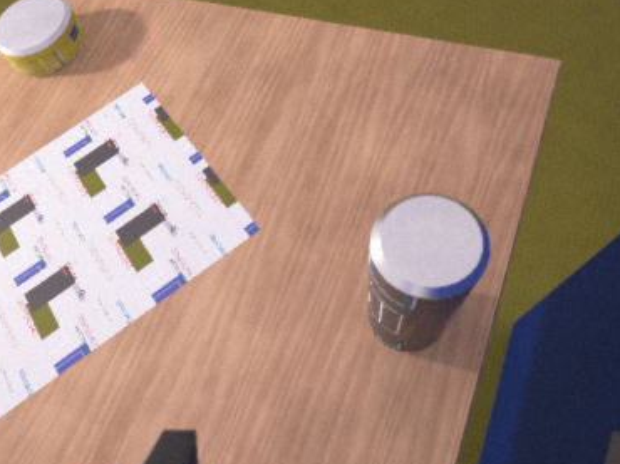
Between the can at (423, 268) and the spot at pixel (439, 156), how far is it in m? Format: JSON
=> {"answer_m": 0.201}
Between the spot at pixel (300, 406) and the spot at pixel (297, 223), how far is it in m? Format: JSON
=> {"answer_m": 0.139}
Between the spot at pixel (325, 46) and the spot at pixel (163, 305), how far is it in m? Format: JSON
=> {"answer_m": 0.283}
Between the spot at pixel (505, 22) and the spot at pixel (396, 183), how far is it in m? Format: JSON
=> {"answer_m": 1.250}
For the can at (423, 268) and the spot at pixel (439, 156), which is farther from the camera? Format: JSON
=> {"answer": "spot at pixel (439, 156)"}
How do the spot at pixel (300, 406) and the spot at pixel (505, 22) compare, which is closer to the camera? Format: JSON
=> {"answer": "spot at pixel (300, 406)"}
